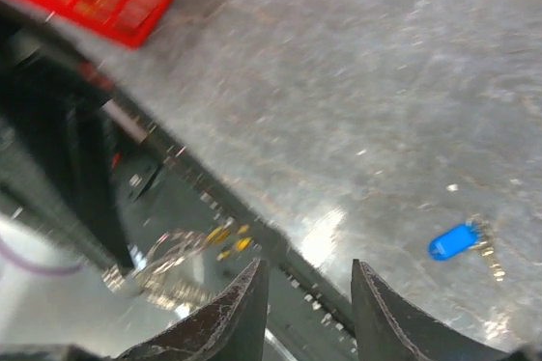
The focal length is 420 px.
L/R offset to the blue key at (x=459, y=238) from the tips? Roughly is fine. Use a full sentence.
Centering the tool tip on the blue key at (x=459, y=238) calls for a sideways translation of 14 centimeters right.
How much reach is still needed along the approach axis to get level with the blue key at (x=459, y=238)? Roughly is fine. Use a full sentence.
The forward offset of the blue key at (x=459, y=238) from the gripper's fingertips along the approach axis is 15 centimeters.
